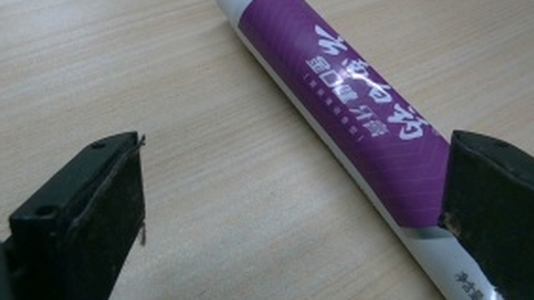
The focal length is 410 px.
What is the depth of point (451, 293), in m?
0.123
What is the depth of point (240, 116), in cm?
16.1
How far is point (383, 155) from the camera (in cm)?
13.4
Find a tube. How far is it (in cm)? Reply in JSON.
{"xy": [387, 148], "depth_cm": 13.4}
